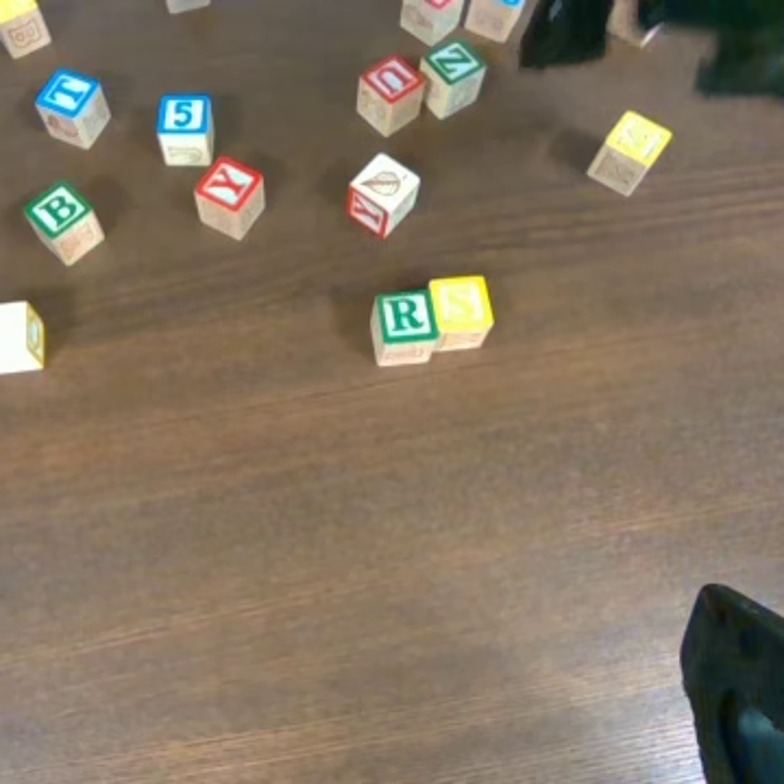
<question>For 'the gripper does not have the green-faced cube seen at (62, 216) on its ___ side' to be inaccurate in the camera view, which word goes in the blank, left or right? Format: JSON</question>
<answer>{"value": "left"}</answer>
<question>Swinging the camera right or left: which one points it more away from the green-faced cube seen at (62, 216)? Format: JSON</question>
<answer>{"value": "right"}</answer>
